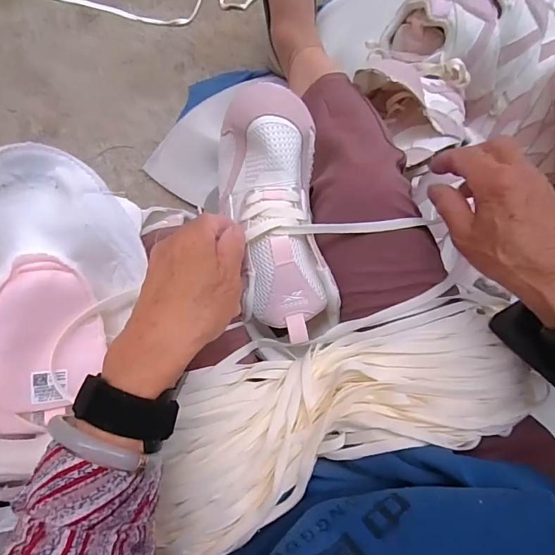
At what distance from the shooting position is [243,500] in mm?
309

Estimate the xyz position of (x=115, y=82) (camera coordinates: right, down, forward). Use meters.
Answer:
(-0.283, -0.339, 0.695)

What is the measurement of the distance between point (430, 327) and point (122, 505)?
0.848 feet

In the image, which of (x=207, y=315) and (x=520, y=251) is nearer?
(x=207, y=315)

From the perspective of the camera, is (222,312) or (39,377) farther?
(39,377)

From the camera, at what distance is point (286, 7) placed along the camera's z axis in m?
0.566

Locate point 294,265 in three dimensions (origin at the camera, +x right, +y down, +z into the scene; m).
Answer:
(0.014, -0.010, 0.335)

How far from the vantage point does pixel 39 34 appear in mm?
692

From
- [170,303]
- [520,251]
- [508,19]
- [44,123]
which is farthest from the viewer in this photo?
[44,123]

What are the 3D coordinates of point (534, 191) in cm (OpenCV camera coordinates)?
(17.3, -5.9, 28.2)

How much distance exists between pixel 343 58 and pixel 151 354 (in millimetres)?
619

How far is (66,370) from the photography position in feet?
1.045

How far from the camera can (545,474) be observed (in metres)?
0.344

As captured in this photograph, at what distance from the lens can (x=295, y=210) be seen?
0.338m

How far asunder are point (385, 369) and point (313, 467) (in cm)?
9.6

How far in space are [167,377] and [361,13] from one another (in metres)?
0.688

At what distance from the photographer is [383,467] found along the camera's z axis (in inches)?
12.27

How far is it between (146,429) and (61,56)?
72.9 cm

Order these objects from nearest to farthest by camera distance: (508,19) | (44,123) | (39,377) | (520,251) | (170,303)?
(170,303)
(520,251)
(39,377)
(508,19)
(44,123)

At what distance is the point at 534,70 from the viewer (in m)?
0.566

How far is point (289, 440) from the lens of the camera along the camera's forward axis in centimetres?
32.5
